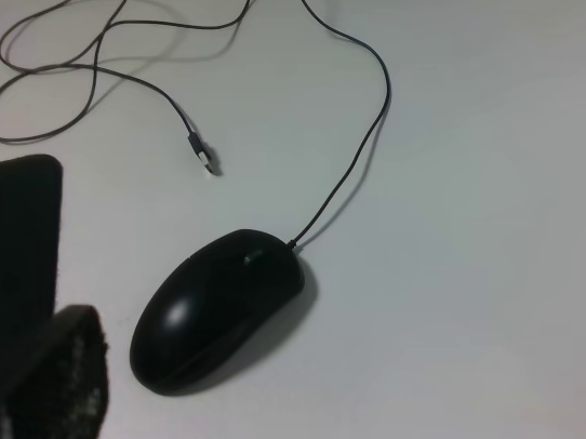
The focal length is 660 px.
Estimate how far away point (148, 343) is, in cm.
36.3
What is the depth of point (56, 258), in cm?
43.5
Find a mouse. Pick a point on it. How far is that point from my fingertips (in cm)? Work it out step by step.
Where the fingertips would meet: at (346, 344), depth: about 12.0 cm
Mouse: at (218, 309), depth: about 36.8 cm
Forward = object depth - fingertip depth = 36.8 - 12.0 = 24.8 cm
Right of the fingertips: about -6.6 cm
Down from the fingertips: about 4.2 cm
Straight-line distance = sqrt(forward^2 + right^2 + down^2) = sqrt(24.8^2 + (-6.6)^2 + 4.2^2) = 26.0 cm
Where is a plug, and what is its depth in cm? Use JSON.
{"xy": [204, 156], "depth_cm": 47.3}
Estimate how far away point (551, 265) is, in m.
0.419
